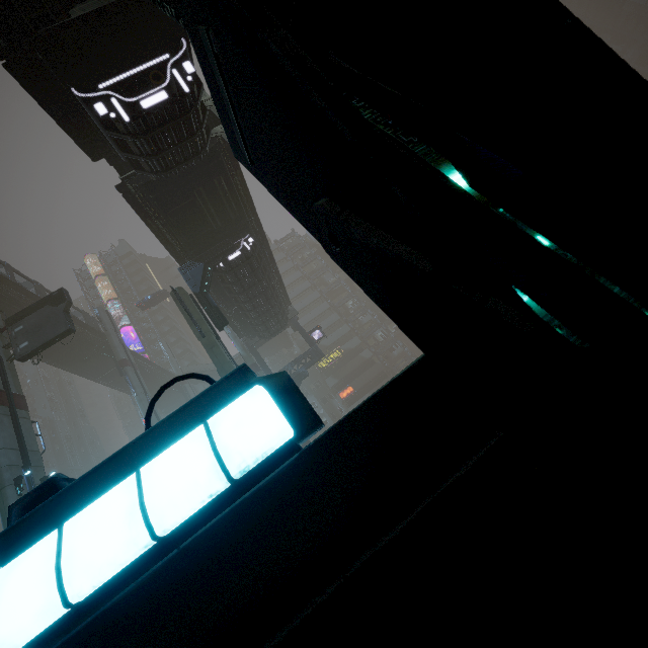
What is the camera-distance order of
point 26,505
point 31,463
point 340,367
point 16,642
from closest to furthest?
point 16,642, point 26,505, point 31,463, point 340,367

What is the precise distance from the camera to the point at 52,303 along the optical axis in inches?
782

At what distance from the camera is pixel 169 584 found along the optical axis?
1023mm

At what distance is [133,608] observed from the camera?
1.01 metres

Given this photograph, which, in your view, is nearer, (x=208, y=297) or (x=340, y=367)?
(x=208, y=297)

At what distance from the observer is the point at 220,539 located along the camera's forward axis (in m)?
1.06

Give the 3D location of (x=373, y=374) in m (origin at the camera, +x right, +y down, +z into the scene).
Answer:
(8.10, 8.27, 53.44)

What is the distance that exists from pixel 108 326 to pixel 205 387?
2312 centimetres

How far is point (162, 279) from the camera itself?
73.4 m

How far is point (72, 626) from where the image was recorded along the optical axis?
1009 mm

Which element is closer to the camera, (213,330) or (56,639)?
(56,639)

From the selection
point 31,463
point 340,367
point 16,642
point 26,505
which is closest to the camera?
point 16,642

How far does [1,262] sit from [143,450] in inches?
1502

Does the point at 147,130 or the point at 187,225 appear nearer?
the point at 147,130

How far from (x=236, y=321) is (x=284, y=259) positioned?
40.3 metres

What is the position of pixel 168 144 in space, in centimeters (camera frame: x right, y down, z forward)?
(-569, -658, 1187)

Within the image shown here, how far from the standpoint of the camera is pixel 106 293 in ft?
228

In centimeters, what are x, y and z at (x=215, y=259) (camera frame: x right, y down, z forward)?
(-651, -385, 1939)

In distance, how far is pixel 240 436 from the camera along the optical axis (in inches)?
45.3

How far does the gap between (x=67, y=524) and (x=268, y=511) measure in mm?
710

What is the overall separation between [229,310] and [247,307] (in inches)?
79.2

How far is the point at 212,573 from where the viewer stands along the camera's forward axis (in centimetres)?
103

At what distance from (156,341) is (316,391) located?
109 feet
